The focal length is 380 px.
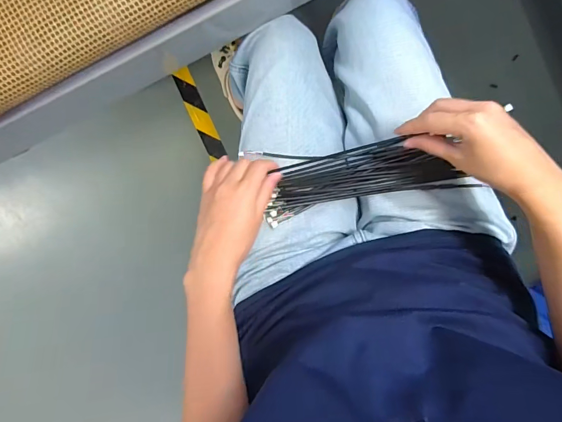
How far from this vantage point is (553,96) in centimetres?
86.4

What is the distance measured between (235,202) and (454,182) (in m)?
0.24

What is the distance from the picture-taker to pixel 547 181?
0.30 m

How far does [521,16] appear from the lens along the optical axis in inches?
32.65

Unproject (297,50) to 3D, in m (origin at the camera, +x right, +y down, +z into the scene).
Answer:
(0.023, -0.211, 0.478)

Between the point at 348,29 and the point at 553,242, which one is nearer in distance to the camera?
the point at 553,242

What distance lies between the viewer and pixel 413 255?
1.238 feet

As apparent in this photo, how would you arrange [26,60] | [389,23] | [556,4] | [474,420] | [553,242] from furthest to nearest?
[556,4] → [389,23] → [26,60] → [553,242] → [474,420]

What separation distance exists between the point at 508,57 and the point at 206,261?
2.912 feet

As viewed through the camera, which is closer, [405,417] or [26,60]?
[405,417]

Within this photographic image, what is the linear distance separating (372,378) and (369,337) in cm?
3.4

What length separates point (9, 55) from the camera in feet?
1.20

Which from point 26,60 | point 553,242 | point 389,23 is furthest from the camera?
point 389,23

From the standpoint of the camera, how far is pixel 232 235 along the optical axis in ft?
1.17

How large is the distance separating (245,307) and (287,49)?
320 millimetres

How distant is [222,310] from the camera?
0.36 m

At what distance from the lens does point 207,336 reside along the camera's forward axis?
1.169 ft

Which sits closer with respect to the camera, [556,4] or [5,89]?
[5,89]

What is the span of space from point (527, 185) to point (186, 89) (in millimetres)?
813

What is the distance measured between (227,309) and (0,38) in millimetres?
339

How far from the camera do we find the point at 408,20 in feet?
1.49

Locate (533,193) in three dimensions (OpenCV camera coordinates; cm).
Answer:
(20.3, -1.4, 29.8)

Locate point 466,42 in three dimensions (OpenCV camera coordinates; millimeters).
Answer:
(458, -416, 886)
